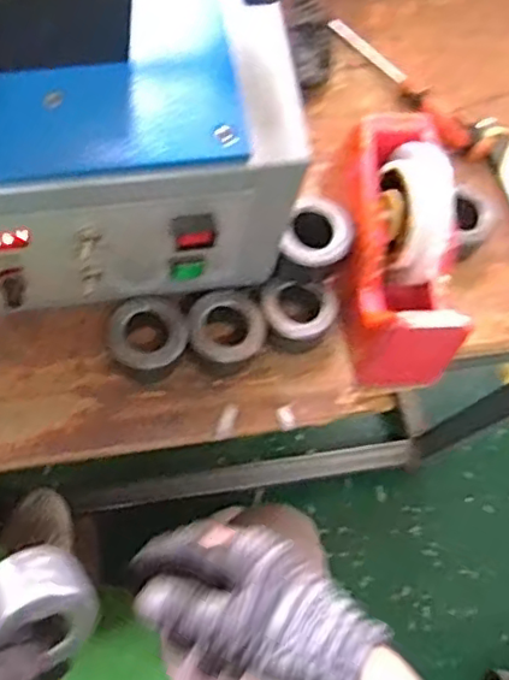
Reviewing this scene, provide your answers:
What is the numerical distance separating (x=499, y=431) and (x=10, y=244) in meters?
1.039

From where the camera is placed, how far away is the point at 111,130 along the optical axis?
15.90 inches

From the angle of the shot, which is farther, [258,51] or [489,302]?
[489,302]

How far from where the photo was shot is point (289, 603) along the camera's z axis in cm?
35.2

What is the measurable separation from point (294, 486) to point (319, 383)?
0.654 metres

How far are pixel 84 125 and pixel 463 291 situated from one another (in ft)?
1.229

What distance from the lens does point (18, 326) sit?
53.8cm

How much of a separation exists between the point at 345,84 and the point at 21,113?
39.9 centimetres

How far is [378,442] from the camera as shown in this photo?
1218 millimetres

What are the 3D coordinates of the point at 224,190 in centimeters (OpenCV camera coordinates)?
(-2.1, -9.5, 43.2)

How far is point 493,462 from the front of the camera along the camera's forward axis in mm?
1257

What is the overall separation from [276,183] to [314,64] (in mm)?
270

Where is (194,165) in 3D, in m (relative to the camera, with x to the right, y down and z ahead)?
(-0.039, -0.108, 0.415)

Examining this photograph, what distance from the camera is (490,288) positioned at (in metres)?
0.630

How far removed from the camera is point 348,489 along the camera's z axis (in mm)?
1199

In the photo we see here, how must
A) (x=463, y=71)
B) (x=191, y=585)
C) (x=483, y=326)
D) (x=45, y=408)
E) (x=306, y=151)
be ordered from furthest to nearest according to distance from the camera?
1. (x=463, y=71)
2. (x=483, y=326)
3. (x=45, y=408)
4. (x=306, y=151)
5. (x=191, y=585)

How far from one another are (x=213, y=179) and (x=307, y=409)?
21.9 centimetres

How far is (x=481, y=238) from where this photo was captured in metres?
0.620

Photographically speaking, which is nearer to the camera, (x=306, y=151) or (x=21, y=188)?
(x=21, y=188)

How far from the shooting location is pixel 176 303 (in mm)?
538

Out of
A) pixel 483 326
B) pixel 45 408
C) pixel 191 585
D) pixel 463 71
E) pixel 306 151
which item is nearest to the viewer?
pixel 191 585

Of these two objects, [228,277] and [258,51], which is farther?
[228,277]

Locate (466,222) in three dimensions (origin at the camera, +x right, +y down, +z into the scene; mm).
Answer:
(177, -103, 621)
